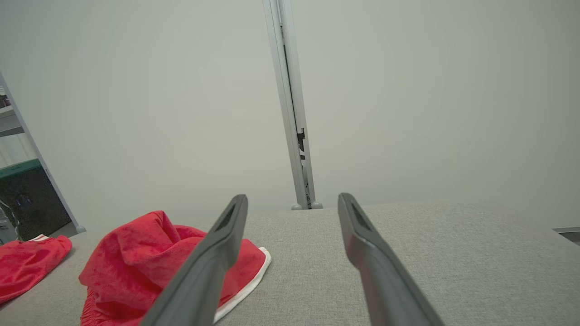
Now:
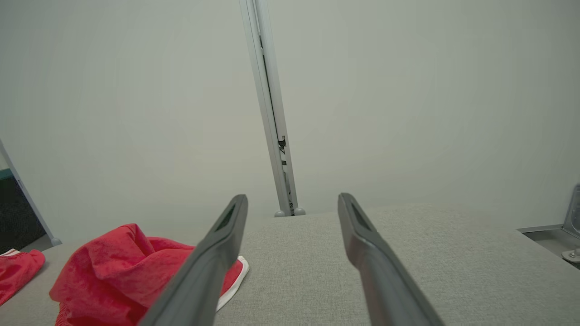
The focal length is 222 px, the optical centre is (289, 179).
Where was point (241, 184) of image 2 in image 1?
[258, 177]
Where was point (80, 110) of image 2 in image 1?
[104, 102]
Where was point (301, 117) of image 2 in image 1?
[321, 109]
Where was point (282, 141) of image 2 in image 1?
[302, 134]
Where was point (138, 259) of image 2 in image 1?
[166, 246]
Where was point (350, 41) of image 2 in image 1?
[375, 30]
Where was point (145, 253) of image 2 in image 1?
[172, 241]
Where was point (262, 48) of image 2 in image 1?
[283, 38]
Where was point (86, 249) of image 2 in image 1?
[115, 234]
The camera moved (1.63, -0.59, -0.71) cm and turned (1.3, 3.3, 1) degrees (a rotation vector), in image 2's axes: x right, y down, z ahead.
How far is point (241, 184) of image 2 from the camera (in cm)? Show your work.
Same point in image 1: (258, 177)
Lens distortion: small
Corrected for the turn = (258, 177) rotated by (-1.3, -3.3, -1) degrees = (245, 183)
Shift in x = 245 - 241 = 4 px, too small to triangulate
Estimated depth: about 76.8 cm
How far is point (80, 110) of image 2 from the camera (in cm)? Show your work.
Same point in image 1: (104, 102)
Lens distortion: too large to triangulate
Estimated depth: about 71.1 cm
